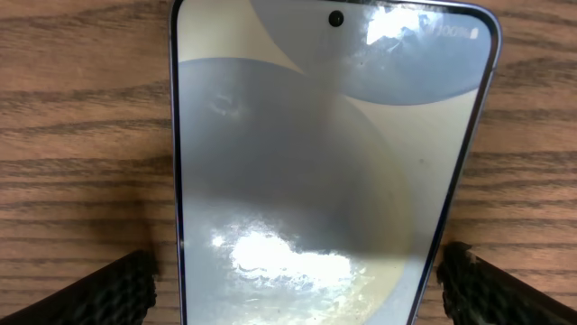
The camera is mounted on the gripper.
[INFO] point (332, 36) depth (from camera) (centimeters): 7.0
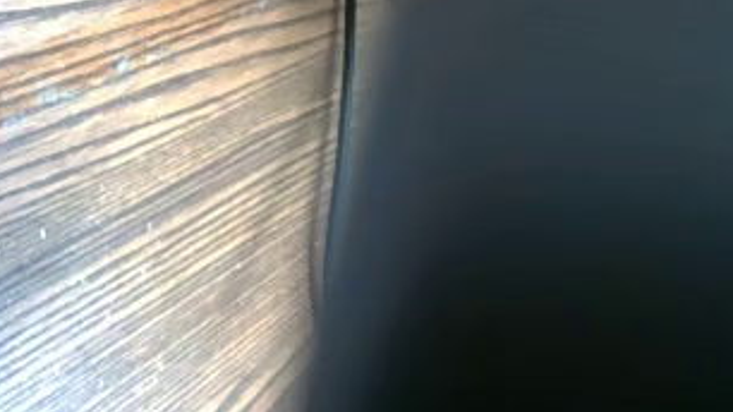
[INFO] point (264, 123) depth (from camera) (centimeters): 30.1
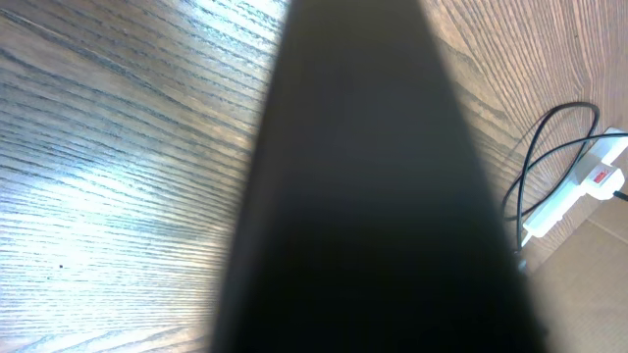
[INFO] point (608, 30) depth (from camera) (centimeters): 32.0
